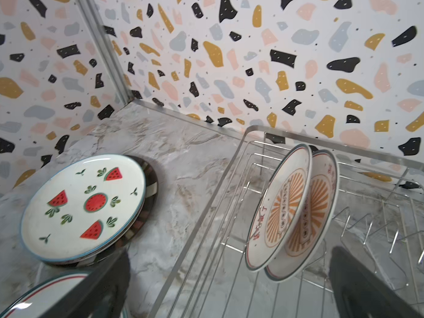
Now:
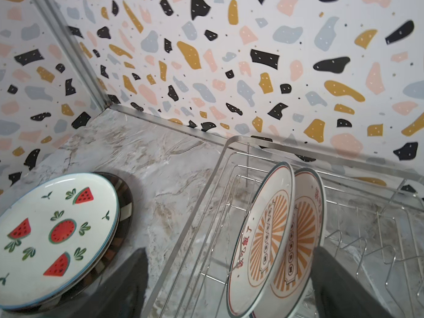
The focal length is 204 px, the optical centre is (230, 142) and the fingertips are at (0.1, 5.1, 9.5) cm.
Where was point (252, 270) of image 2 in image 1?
[270, 237]
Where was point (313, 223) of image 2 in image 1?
[326, 200]
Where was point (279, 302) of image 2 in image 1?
[292, 259]
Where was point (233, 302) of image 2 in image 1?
[251, 258]
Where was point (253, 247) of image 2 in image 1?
[270, 220]
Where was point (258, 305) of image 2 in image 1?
[274, 259]
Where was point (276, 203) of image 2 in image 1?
[292, 180]
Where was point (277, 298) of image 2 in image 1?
[290, 257]
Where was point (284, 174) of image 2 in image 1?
[302, 154]
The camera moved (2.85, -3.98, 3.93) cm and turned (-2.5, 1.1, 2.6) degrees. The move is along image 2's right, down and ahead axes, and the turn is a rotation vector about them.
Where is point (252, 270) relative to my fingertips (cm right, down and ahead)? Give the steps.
Same point in image 1: (270, 237)
Lens distortion: small
Without the rotation = (270, 237) rotated by (2.5, -1.1, -2.6) degrees = (269, 224)
Parallax in y = 224 - 270 = -46 px
Pixels from centre = 224 - 142 = 82 px
Depth = (focal length · move down - pixels from centre · move ahead) / parallax = (204 · (-3.98) - 82 · 3.93) / (-46) = (-811.92 - 322.26) / (-46) = -1134.18 / (-46) = 24.7 cm
Right of the camera ≈ 2.6 cm
Down from the camera ≈ 14.6 cm
From the fingertips = (right, down, depth) - fingertips = (2.6, 14.6, 24.7) - (0.1, 5.1, 9.5) = (2.5, 9.5, 15.2) cm
Would the fingertips close on that exact spot? no
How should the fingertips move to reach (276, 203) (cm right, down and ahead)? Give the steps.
Same point in image 1: (292, 180)
Lens distortion: small
Without the rotation = (292, 180) rotated by (2.5, -1.1, -2.6) degrees = (289, 168)
Parallax in y = 168 - 203 = -35 px
Pixels from centre = 168 - 142 = 26 px
Depth = (focal length · move down - pixels from centre · move ahead) / parallax = (204 · (-3.98) - 26 · 3.93) / (-35) = (-811.92 - 102.18) / (-35) = -914.1 / (-35) = 26.1 cm
Right of the camera ≈ 5.9 cm
Down from the camera ≈ 7.3 cm
From the fingertips = (right, down, depth) - fingertips = (5.9, 7.3, 26.1) - (0.1, 5.1, 9.5) = (5.8, 2.2, 16.6) cm
Would the fingertips close on that exact spot? no
